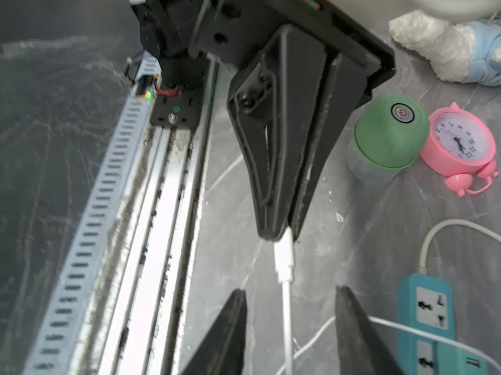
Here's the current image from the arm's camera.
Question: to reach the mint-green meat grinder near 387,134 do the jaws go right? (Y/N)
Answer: Y.

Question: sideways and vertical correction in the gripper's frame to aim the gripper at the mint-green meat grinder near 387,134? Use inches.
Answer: Move the gripper 4.8 in right and 1.2 in down.

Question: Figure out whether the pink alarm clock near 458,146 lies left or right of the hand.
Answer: Right, I think.

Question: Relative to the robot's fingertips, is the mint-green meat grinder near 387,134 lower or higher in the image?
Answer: The mint-green meat grinder near 387,134 is higher in the image.

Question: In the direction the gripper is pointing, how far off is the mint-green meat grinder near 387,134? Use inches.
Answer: That'd be 8.8 in.

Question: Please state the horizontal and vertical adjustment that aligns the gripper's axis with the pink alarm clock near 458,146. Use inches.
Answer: To center the pink alarm clock near 458,146 on the tool axis, the gripper moves 10.7 in right and 3.3 in down.

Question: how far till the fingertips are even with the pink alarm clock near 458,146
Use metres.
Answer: Around 0.310 m to go.

